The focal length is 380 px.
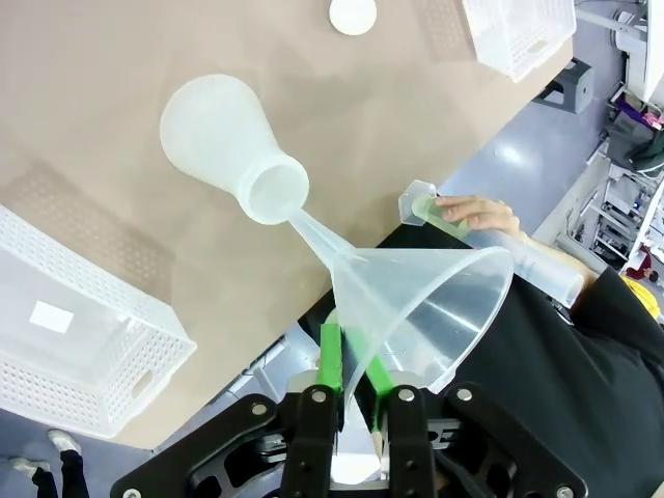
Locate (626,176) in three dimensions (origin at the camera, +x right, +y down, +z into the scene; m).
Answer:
(3.777, -0.978, 3.714)

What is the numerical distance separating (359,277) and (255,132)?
0.513ft

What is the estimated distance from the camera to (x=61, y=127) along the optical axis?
0.26m

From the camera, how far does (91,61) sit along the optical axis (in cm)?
25.0

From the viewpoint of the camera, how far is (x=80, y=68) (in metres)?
0.25

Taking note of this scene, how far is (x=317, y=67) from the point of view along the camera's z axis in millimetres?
378

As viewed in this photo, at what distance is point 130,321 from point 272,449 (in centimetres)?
40.1

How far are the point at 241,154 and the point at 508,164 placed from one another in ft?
8.41

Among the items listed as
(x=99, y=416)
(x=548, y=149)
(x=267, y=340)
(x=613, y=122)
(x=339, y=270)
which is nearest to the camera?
(x=339, y=270)

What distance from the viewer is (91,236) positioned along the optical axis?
13.26 inches

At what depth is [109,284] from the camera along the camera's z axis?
1.143 feet

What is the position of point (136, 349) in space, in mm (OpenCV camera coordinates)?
(-260, 128, 440)

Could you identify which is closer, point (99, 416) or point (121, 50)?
point (121, 50)

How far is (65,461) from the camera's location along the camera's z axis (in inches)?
58.00

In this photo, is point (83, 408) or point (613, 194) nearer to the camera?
point (83, 408)

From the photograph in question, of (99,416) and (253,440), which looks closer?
(253,440)

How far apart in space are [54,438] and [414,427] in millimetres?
2306

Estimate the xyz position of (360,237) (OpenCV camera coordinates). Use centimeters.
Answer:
(4.2, -2.4, 57.1)

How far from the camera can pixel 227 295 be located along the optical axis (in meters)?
0.49

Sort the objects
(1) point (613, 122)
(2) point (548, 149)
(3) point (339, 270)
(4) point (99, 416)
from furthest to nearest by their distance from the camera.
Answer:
1. (1) point (613, 122)
2. (2) point (548, 149)
3. (4) point (99, 416)
4. (3) point (339, 270)

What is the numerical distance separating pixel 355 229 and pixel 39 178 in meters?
0.42

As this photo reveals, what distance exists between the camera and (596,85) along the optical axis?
2.52m

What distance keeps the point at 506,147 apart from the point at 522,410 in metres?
2.24
